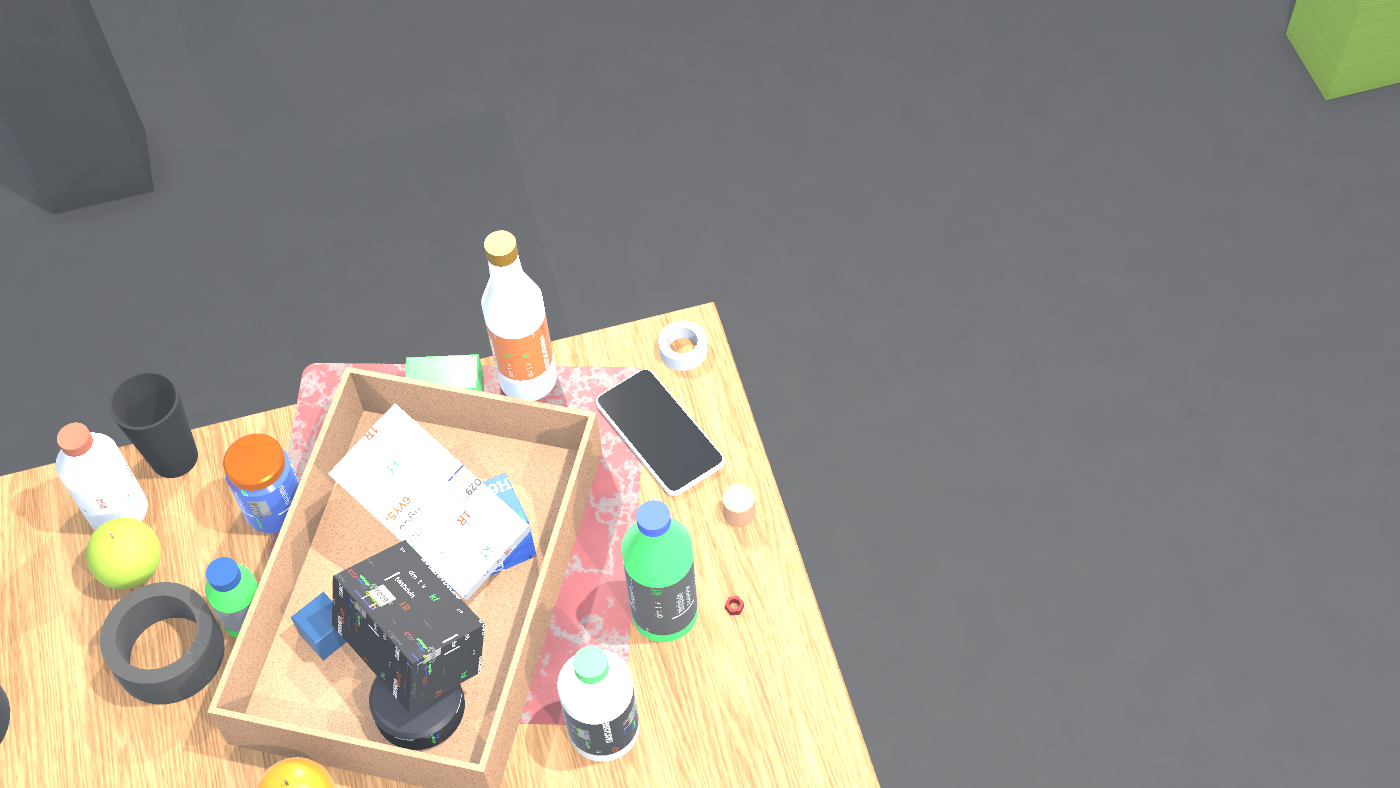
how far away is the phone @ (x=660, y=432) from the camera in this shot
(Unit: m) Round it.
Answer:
About 1.9 metres
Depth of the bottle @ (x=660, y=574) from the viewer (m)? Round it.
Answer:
About 1.7 metres
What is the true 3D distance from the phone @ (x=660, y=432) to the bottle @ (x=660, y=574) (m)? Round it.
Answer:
About 0.3 metres
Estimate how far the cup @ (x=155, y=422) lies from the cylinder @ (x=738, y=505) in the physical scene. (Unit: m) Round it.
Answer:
About 0.6 metres
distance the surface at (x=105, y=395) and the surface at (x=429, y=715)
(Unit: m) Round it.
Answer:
About 1.4 metres
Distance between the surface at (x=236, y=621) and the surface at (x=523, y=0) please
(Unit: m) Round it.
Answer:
About 1.8 metres
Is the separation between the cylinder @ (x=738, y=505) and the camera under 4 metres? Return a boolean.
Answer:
True
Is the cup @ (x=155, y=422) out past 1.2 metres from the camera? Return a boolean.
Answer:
True
